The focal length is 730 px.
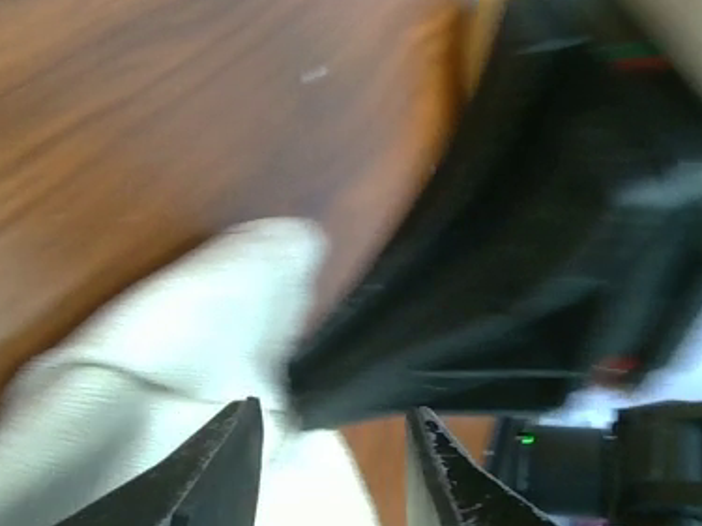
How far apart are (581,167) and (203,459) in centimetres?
8.7

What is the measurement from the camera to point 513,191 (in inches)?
6.56

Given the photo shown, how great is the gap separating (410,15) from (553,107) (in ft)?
0.66

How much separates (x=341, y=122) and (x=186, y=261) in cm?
11.2

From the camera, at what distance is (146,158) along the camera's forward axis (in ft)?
0.56

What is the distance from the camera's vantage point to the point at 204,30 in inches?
7.61

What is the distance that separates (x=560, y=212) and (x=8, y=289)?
10.7 cm

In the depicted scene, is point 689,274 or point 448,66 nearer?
point 689,274

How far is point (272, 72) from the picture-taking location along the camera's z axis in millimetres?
224

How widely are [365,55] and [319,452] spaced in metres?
0.16

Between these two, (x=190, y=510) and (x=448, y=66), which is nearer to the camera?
(x=190, y=510)

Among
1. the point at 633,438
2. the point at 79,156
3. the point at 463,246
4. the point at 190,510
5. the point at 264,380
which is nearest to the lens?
the point at 190,510

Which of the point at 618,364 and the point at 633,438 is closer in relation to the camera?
the point at 618,364

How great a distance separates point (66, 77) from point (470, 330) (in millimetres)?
102

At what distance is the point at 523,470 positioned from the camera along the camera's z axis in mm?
480

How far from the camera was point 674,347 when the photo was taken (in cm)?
17.6

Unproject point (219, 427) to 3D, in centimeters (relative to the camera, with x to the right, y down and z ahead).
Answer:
(-2.2, 2.8, 12.4)

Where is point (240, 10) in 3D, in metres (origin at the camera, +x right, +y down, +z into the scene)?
(-0.031, -0.071, 0.209)

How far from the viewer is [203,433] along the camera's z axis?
0.398 feet

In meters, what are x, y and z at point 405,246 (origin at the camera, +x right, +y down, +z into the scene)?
(0.014, -0.004, 0.185)

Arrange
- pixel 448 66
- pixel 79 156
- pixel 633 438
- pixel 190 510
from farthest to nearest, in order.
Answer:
pixel 633 438 → pixel 448 66 → pixel 79 156 → pixel 190 510

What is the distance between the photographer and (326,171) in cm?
25.7

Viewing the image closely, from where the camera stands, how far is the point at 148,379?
0.15 m
